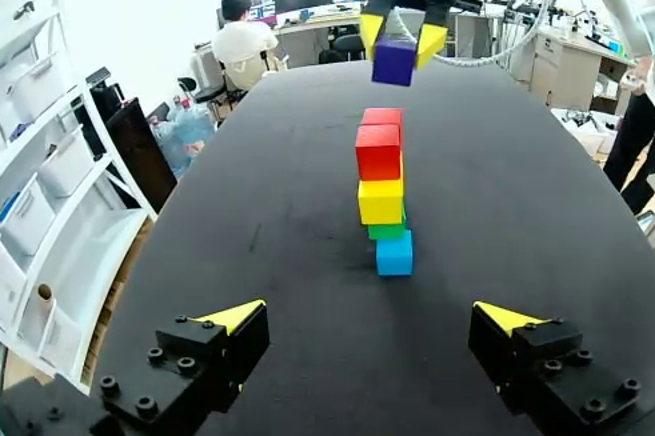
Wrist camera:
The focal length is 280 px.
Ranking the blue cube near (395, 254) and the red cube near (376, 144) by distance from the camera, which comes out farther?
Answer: blue cube
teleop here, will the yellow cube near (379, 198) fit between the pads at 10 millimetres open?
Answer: no
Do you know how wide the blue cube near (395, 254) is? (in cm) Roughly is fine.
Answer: 3
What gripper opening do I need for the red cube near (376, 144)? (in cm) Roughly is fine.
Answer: 3
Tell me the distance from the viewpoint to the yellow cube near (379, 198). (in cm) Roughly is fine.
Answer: 20
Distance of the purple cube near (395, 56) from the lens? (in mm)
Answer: 186
